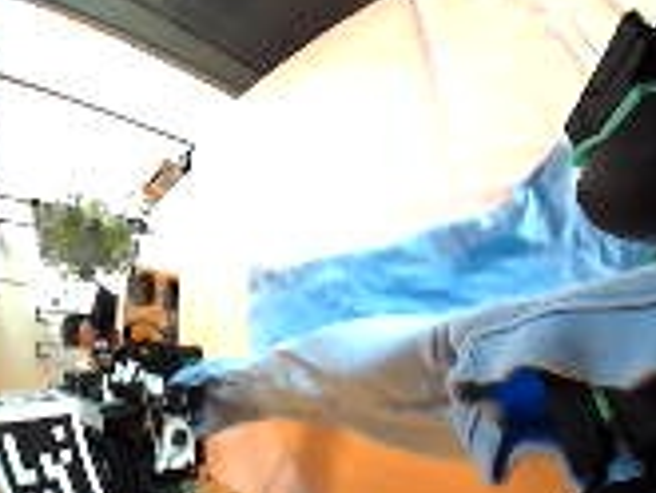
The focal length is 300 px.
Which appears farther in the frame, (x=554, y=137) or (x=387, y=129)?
(x=387, y=129)

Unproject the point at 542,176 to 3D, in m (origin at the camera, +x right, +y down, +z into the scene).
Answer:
(0.180, -0.056, 0.215)

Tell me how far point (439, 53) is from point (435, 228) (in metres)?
0.229

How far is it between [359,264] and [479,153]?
168 mm

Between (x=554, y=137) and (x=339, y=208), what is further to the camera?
(x=339, y=208)

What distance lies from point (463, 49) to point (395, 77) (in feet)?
0.312

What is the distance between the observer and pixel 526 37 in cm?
24.4

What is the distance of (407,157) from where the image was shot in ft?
1.062

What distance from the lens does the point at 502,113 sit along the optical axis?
255 mm

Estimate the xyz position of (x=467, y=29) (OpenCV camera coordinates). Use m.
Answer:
(0.166, -0.266, 0.296)

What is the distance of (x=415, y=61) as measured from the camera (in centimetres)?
34.2

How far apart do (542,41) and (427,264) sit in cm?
27.1

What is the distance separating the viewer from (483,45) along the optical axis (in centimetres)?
27.9

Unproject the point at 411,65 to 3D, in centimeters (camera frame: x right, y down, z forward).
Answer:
(10.4, -23.4, 34.5)

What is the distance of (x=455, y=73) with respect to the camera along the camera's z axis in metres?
0.299

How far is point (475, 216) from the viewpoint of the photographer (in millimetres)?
255

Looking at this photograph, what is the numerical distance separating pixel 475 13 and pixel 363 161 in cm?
24.3

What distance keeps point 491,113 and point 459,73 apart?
7.2cm

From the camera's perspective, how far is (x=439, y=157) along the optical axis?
0.974ft

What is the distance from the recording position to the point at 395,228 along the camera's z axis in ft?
1.036
